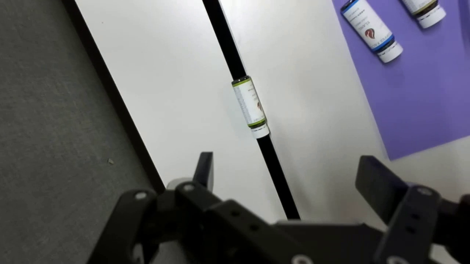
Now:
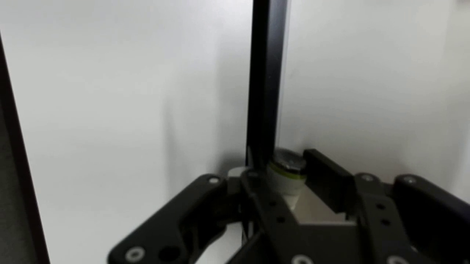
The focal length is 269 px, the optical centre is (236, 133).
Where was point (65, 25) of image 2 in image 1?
[140, 64]
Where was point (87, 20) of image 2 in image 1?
[149, 58]
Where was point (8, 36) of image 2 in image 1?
[118, 80]
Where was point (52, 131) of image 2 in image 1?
[149, 118]
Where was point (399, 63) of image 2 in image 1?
[283, 13]
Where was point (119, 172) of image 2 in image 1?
[186, 124]
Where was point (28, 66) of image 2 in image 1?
[130, 90]
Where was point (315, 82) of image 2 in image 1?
[253, 38]
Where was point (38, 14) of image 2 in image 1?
[128, 65]
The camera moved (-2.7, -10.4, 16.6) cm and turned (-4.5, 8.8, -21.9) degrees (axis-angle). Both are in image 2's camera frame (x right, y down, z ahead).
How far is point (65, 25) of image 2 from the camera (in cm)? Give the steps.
Same point in image 1: (140, 64)
Lens distortion: small
Without the rotation = (140, 64) rotated by (4.5, -8.8, 21.9) degrees = (129, -6)
Disparity in x = 129 - 65 = 64 px
Pixels from centre = 129 - 236 = -107 px
Depth = (focal length * move right - pixels from centre * move ahead) / disparity = (269 * (-2.7) - (-107) * 16.6) / 64 = (-726.3 - (-1776.2)) / 64 = 1049.9 / 64 = 16.4 cm
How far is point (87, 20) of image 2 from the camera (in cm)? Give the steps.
Same point in image 1: (149, 58)
Lens distortion: small
Without the rotation = (149, 58) rotated by (4.5, -8.8, 21.9) degrees = (141, -8)
Disparity in x = 141 - 87 = 54 px
Pixels from centre = 141 - 236 = -95 px
Depth = (focal length * move right - pixels from centre * move ahead) / disparity = (269 * (-2.7) - (-95) * 16.6) / 54 = (-726.3 - (-1577)) / 54 = 850.7 / 54 = 15.8 cm
